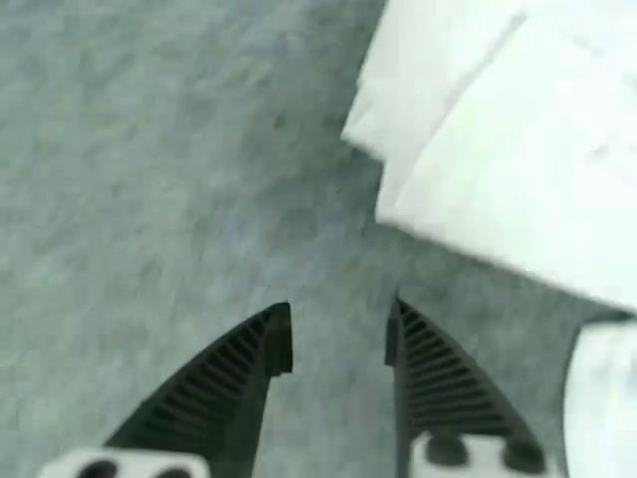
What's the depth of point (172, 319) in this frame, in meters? I'd estimate 0.183m.
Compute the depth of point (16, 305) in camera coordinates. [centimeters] About 18.8cm.
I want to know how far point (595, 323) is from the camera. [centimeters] Looks like 17.2cm.
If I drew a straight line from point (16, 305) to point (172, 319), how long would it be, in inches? About 2.6in.
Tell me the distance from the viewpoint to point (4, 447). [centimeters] I'd say 18.9cm.
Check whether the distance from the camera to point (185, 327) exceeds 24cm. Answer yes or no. no
